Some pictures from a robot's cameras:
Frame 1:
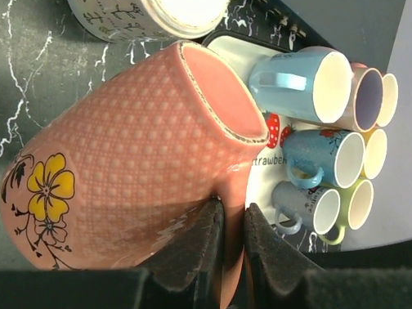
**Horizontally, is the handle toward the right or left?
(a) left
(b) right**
b

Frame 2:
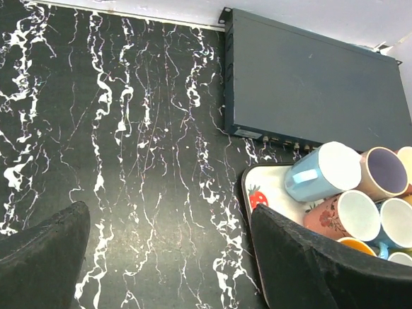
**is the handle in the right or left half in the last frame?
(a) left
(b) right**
b

